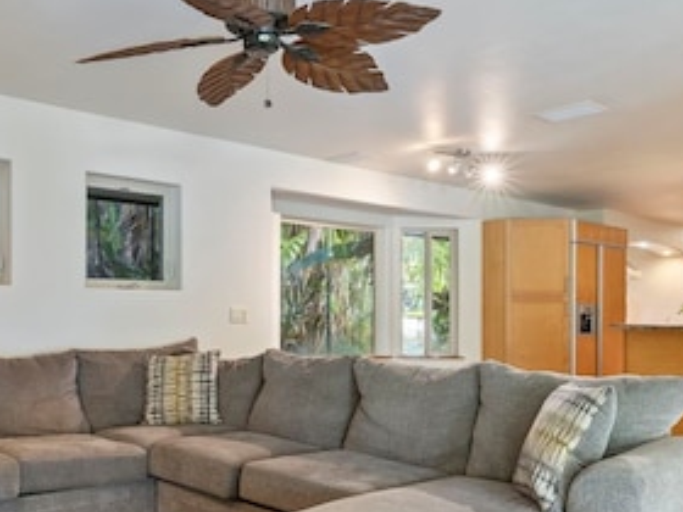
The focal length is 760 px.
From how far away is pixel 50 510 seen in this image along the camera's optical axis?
3121mm

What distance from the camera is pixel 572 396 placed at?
2447 mm

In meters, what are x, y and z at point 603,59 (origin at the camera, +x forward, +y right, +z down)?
(4.02, 1.24, -0.92)

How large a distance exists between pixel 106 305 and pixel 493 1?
9.09ft

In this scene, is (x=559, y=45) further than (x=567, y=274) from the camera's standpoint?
No

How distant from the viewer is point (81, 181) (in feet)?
15.0

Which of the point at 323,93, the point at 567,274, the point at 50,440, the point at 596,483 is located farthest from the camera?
the point at 567,274

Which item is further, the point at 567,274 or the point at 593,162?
the point at 567,274

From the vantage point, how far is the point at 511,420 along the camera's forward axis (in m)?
2.86

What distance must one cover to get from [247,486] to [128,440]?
3.00ft

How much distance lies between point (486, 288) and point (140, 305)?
13.4ft

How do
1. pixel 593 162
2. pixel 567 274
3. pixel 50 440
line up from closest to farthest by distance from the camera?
1. pixel 50 440
2. pixel 593 162
3. pixel 567 274

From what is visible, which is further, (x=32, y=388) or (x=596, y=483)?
(x=32, y=388)

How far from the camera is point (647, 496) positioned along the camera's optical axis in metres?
2.14

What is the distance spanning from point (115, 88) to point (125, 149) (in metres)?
0.69

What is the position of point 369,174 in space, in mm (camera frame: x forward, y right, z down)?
(6623, 203, -658)

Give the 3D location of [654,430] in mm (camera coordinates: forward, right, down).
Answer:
(2583, 1020, 587)

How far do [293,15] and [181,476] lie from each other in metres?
2.02

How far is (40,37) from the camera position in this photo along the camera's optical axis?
343 cm

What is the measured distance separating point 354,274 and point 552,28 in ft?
12.5

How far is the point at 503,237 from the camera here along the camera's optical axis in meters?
7.74

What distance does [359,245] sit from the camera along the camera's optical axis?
23.6ft

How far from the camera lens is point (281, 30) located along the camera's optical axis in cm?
260
